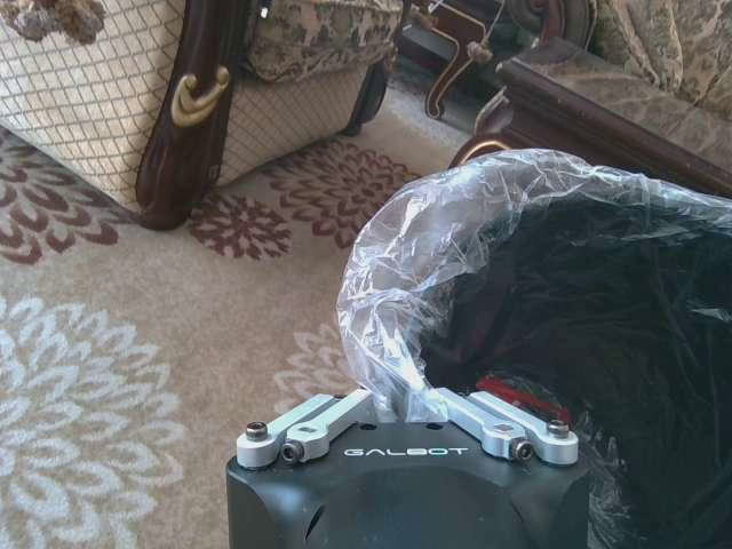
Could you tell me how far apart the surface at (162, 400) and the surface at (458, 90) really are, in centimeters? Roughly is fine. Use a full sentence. The distance separating the surface at (162, 400) and the surface at (458, 90) is roughly 225 cm.
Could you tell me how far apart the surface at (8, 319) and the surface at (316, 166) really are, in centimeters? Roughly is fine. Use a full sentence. The distance separating the surface at (8, 319) and the surface at (316, 166) is roughly 81 cm.
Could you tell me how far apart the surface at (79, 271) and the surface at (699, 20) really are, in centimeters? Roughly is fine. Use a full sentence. The distance separating the surface at (79, 271) and the surface at (699, 20) is roughly 233 cm.
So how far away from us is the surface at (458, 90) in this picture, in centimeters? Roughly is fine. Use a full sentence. Measured from the camera, the surface at (458, 90) is 237 cm away.
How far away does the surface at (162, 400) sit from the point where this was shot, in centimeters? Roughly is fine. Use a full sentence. The distance from the camera to the surface at (162, 400) is 61 cm.
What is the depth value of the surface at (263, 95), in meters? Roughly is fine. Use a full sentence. From where the picture was taken, the surface at (263, 95) is about 0.87 m away.
